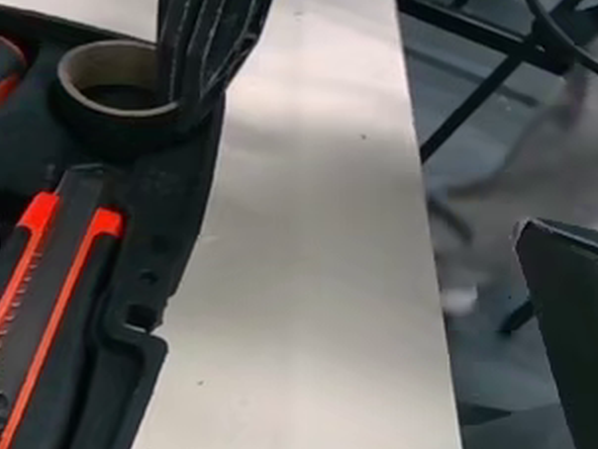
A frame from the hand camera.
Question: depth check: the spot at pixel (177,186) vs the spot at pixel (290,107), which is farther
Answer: The spot at pixel (290,107)

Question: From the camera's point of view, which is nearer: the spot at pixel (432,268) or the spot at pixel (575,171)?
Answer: The spot at pixel (432,268)

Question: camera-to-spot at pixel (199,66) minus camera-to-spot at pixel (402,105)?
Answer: -10.7 centimeters

